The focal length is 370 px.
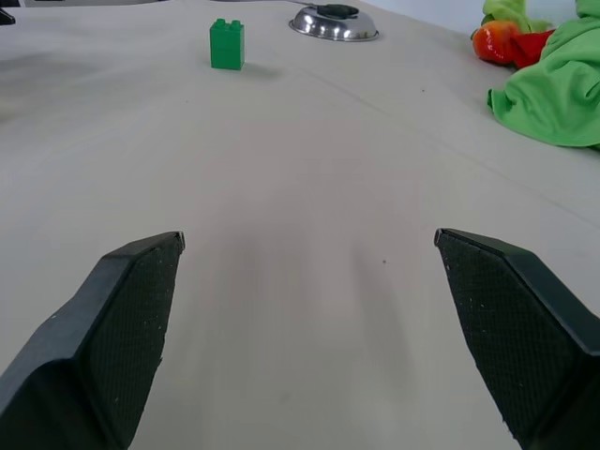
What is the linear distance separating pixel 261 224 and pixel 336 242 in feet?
0.137

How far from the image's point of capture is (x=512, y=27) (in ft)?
1.565

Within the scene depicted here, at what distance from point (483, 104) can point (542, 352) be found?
0.376 m

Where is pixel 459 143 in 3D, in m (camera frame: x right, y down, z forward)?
(0.136, -0.065, 0.304)

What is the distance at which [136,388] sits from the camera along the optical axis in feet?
0.232

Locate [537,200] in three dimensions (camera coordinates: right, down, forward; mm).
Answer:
(163, -15, 246)

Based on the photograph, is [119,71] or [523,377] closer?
[523,377]

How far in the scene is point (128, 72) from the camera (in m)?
0.352

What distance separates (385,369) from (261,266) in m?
0.072

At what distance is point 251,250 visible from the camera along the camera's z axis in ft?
0.611

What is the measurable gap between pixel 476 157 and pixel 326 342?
8.43 inches

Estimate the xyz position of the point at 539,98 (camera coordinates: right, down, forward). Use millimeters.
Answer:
(219, -111, 329)

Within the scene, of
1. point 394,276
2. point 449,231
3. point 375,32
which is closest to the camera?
point 449,231

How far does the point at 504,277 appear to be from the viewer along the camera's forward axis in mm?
72

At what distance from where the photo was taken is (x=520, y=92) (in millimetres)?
340

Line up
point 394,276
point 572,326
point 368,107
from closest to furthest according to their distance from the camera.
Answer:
point 572,326
point 394,276
point 368,107

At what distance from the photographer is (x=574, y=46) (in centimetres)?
33.9

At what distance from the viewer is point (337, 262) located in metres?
0.185

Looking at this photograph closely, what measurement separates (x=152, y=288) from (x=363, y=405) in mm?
90

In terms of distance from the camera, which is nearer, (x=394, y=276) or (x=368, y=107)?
(x=394, y=276)

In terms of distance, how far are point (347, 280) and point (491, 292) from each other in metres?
0.102

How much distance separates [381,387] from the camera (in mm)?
136

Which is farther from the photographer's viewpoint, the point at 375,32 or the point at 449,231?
the point at 375,32
